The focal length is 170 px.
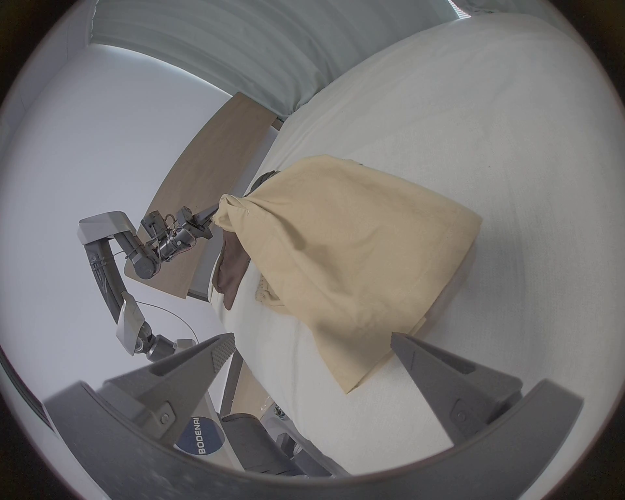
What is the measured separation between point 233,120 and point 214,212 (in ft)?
3.529

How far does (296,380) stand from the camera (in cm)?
20.5

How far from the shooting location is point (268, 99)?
1.021m

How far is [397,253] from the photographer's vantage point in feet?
0.447

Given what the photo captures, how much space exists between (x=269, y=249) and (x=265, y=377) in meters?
0.234

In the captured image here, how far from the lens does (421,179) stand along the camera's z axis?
0.178 meters

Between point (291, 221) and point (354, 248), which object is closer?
point (354, 248)

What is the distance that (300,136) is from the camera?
62.7 cm

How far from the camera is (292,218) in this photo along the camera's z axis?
24.1cm

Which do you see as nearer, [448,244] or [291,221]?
[448,244]

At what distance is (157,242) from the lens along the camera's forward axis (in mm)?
333

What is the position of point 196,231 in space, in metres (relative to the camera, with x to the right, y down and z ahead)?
(-0.285, -0.046, 0.362)

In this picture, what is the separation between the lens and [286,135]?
869 mm

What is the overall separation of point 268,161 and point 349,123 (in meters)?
0.634

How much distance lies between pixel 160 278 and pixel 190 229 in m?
0.674

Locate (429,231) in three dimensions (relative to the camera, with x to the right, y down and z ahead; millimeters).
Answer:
(94, -15, 119)

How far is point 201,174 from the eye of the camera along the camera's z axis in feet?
2.797

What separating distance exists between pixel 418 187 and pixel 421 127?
0.173 m

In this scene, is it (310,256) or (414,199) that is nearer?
(414,199)

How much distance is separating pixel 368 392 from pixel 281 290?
148mm

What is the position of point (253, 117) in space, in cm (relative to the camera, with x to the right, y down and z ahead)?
(-45.0, -100.9, 103.6)

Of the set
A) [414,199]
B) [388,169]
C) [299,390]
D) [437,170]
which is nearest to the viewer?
[414,199]

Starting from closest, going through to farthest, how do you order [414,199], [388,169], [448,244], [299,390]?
[448,244]
[414,199]
[299,390]
[388,169]
